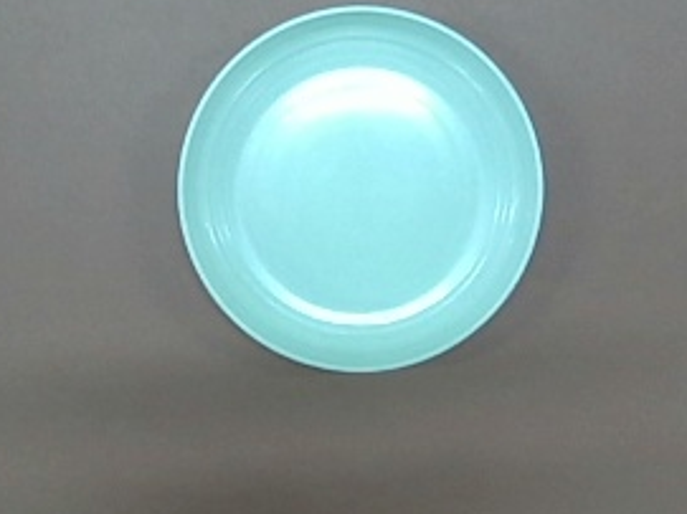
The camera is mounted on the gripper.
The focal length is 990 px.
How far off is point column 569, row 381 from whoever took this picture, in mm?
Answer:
approx. 574 mm
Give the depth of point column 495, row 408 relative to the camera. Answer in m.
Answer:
approx. 0.574 m
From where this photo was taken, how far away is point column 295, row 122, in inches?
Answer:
approx. 21.6 in
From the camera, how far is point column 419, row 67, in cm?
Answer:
approx. 54.4 cm
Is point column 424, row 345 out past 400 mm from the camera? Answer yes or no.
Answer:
yes
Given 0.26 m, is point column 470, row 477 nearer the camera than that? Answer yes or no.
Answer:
no
